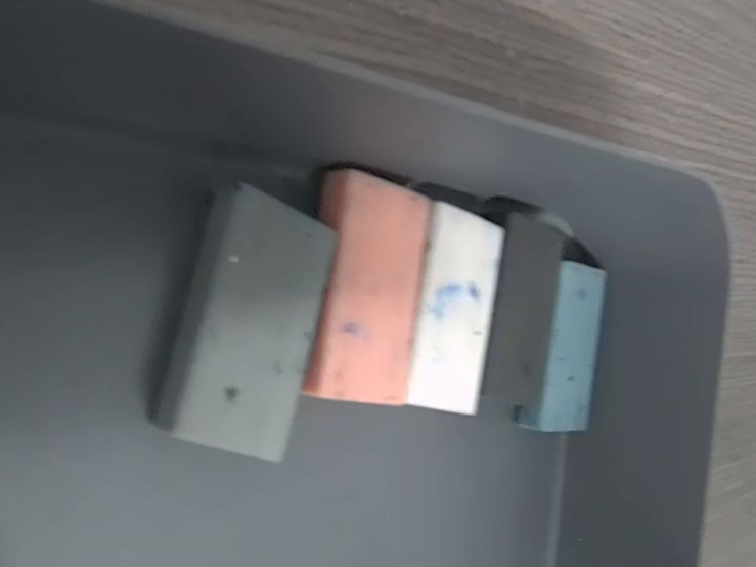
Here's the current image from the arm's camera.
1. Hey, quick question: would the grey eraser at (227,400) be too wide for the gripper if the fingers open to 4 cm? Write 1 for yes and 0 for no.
0
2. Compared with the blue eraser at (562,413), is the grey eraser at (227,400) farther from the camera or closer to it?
Closer
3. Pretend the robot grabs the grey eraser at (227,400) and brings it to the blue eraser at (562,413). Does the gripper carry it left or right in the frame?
Right
